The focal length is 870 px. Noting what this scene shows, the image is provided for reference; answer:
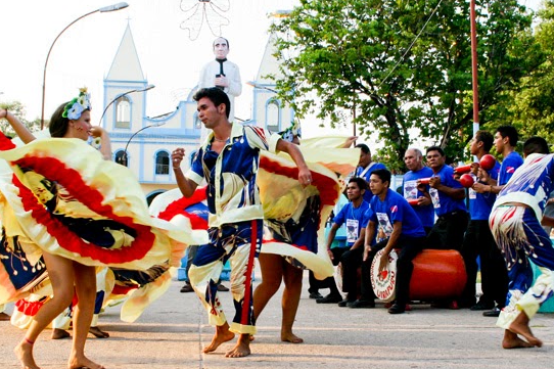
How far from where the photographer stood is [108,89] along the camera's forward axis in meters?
64.5

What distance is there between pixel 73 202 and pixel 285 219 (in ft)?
7.00

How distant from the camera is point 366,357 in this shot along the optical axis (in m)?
6.29

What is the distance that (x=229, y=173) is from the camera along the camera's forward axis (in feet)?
20.9

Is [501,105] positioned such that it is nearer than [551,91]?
Yes

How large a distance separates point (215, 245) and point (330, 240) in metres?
4.70

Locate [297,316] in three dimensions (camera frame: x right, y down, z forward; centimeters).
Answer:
(22, 140, 931)

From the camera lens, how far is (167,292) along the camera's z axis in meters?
12.3

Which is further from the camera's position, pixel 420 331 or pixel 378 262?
pixel 378 262

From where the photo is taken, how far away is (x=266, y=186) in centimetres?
727

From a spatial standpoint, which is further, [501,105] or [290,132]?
[501,105]

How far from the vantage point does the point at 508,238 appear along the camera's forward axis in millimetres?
6796

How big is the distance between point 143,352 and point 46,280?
3.38 feet

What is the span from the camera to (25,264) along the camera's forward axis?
6.56 m

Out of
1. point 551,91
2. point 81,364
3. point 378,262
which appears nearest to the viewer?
point 81,364

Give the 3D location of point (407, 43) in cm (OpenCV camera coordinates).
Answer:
(472, -511, 3154)

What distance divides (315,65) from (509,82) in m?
7.20

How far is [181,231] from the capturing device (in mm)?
5874

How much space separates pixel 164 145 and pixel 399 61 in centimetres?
3646

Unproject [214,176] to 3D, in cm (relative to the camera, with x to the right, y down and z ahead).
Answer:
(-46, -6, 644)

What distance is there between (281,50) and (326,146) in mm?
27277

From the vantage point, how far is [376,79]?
3224 centimetres

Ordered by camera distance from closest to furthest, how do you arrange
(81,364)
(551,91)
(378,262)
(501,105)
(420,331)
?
1. (81,364)
2. (420,331)
3. (378,262)
4. (501,105)
5. (551,91)
